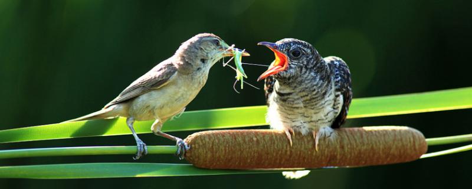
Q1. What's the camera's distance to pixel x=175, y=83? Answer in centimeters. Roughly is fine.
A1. around 66 centimeters

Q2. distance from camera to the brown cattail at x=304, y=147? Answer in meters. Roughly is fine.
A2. around 0.64 meters

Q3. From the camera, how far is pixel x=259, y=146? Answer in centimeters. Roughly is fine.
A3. around 60 centimeters

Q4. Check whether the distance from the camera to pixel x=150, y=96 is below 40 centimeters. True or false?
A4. false

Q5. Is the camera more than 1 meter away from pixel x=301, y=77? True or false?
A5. false

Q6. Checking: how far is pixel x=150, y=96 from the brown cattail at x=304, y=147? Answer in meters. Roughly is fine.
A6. around 0.14 meters

